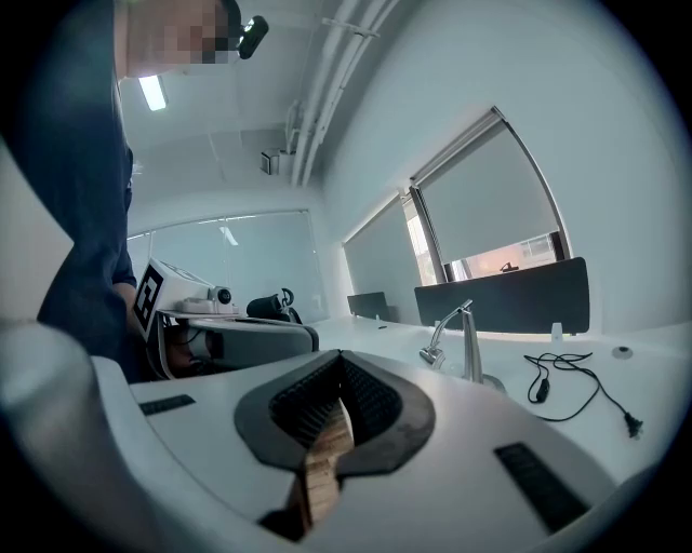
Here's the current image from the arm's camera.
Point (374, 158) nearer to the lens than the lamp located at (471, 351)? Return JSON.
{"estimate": false}

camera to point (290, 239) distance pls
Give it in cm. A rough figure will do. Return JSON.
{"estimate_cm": 213}

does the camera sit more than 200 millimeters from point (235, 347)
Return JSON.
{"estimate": false}

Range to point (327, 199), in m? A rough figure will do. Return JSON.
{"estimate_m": 2.25}

